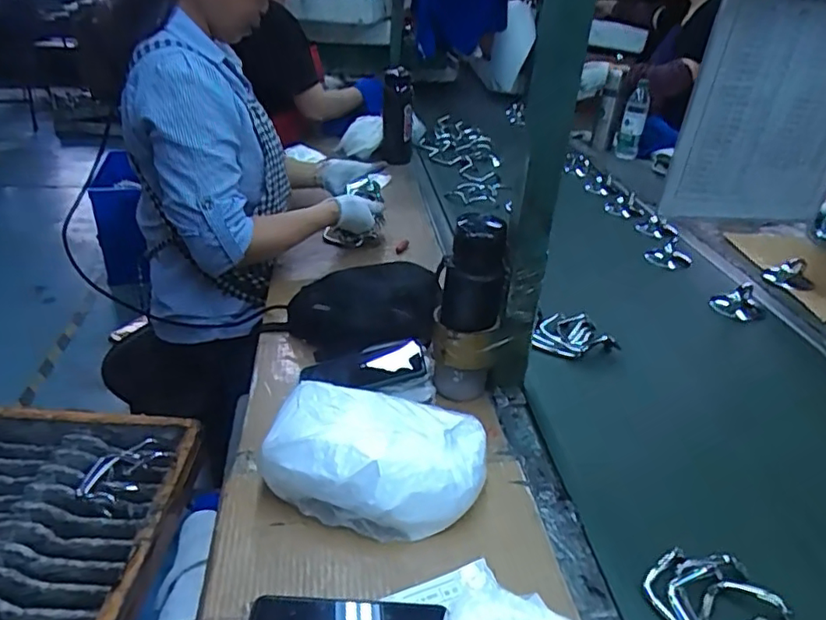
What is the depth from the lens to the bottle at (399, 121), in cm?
160.6
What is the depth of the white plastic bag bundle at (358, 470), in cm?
62.5
